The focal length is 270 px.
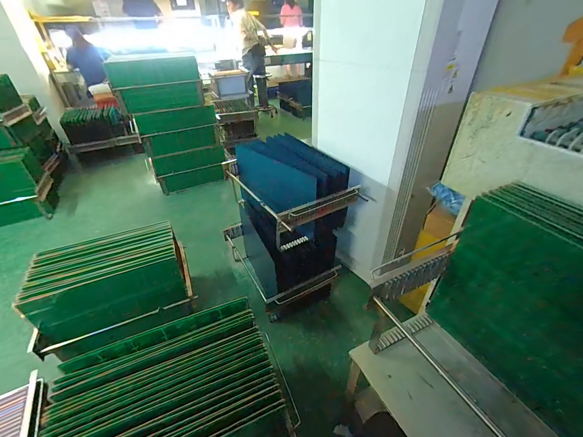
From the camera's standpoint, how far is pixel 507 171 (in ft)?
2.419

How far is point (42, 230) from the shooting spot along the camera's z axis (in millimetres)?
2151

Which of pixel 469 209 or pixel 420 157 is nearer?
pixel 469 209

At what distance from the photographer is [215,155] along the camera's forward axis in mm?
2609

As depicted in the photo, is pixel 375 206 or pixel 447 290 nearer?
pixel 447 290

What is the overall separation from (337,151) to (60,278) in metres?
1.446

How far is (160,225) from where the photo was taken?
1446 mm

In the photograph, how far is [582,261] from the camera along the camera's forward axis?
0.454m

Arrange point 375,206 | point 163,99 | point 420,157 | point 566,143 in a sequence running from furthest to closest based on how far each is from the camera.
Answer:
point 163,99 → point 375,206 → point 420,157 → point 566,143

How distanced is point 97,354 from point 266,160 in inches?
38.95

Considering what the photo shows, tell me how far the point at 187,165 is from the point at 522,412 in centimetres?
264.0

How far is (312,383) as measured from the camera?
1299 millimetres

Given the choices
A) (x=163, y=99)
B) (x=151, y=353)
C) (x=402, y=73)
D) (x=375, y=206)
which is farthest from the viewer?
(x=163, y=99)

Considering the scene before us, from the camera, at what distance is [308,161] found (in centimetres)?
123.3

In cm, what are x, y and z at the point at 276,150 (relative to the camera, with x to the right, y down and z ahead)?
(-7.5, -33.7, 134.3)

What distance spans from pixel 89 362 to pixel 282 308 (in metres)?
0.821

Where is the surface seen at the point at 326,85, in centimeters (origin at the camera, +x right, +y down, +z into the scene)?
(18.0, -68.2, 140.0)

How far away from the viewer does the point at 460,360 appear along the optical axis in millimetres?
728

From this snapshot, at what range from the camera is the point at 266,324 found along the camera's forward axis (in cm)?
136.6

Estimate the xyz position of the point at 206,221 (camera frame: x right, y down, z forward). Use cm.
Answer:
(-73.3, 2.2, 233.6)

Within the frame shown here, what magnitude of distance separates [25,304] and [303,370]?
119.7 cm

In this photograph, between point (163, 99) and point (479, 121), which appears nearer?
point (479, 121)

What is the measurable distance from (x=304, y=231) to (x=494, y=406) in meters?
0.878
